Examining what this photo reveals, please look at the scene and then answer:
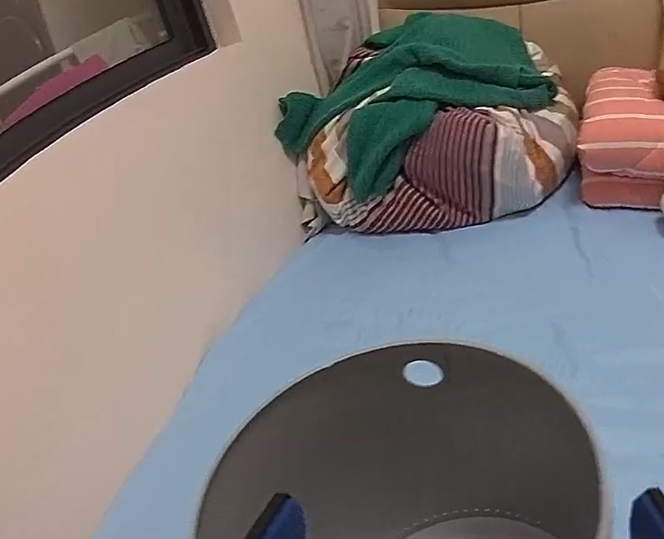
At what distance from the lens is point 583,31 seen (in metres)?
1.108

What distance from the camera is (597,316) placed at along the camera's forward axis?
2.149 feet

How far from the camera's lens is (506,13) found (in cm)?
121.1

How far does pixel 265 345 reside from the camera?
0.900 meters

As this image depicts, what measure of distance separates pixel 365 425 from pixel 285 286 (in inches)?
28.21

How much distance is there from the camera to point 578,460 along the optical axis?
250 millimetres

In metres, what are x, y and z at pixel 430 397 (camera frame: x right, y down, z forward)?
(0.066, 0.086, 0.335)

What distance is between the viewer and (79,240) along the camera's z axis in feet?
2.512

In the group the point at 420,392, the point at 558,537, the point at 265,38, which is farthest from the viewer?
the point at 265,38

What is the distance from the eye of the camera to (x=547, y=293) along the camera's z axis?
0.735m

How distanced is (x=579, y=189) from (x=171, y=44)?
0.927m

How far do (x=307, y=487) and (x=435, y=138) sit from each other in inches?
29.37

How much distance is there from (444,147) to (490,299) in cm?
31.6

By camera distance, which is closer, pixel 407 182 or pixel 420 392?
pixel 420 392

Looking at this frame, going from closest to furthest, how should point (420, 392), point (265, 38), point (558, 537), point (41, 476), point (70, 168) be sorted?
point (420, 392) < point (558, 537) < point (41, 476) < point (70, 168) < point (265, 38)

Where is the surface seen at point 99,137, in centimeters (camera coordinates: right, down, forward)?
(-40.5, -23.6, 80.0)

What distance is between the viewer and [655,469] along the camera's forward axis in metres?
0.430

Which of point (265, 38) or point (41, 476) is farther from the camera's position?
point (265, 38)

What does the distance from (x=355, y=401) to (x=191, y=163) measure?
75.0 centimetres

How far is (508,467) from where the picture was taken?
1.162 ft

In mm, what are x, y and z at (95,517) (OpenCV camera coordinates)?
(-414, 370, 716)

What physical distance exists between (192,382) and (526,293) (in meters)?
0.599
